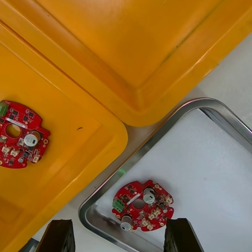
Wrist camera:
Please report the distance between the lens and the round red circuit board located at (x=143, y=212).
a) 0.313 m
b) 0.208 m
a) 0.313 m
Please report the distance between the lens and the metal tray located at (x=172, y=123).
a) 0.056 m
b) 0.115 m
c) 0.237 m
c) 0.237 m
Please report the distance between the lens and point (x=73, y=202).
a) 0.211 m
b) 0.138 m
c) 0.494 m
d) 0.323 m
d) 0.323 m
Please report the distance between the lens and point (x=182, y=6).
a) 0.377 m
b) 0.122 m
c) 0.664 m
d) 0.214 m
d) 0.214 m
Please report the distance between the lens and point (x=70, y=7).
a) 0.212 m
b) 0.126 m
a) 0.212 m
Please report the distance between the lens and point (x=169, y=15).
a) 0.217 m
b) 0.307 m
a) 0.217 m
